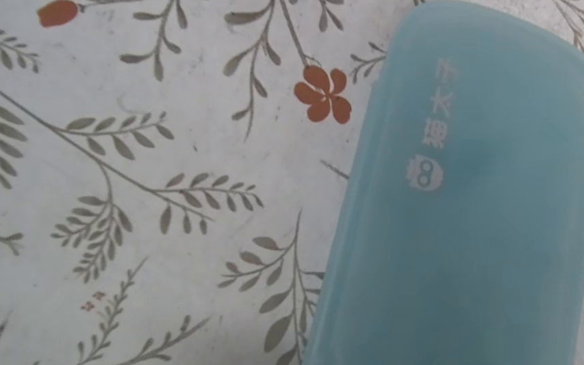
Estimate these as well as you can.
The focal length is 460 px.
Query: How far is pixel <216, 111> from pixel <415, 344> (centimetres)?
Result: ~8.8 centimetres
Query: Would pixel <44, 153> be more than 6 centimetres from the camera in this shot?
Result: yes
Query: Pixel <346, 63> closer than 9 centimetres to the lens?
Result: no
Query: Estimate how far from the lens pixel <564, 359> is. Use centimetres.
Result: ~12.3 centimetres
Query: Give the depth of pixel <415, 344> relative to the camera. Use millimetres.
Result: ~117 millimetres
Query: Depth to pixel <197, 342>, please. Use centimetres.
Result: ~13.3 centimetres
